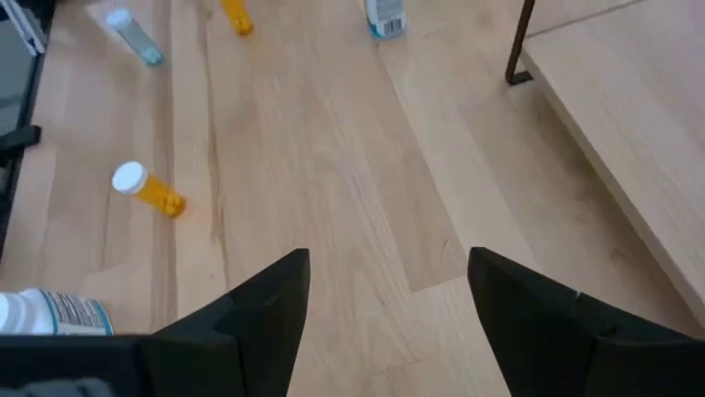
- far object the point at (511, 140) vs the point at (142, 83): point at (142, 83)
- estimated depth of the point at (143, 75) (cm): 42.7
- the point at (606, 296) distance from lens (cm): 24.2
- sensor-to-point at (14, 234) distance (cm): 35.7
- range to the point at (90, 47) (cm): 47.1
